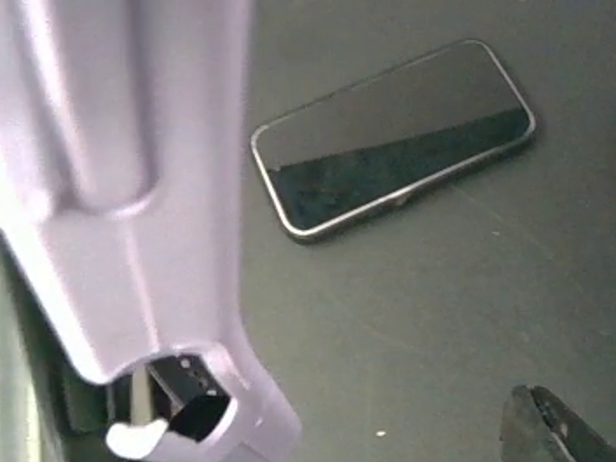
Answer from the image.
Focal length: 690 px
camera-nearest of the spot at pixel (65, 147) and the spot at pixel (369, 393)	the spot at pixel (65, 147)
farther from lens, the spot at pixel (571, 46) or the spot at pixel (601, 455)	the spot at pixel (571, 46)
true distance the spot at pixel (547, 67) to the spot at pixel (571, 46)	2.0 cm
more remote of the spot at pixel (547, 67) and the spot at pixel (367, 436)	the spot at pixel (547, 67)
depth of the spot at pixel (376, 105)	38.0 cm
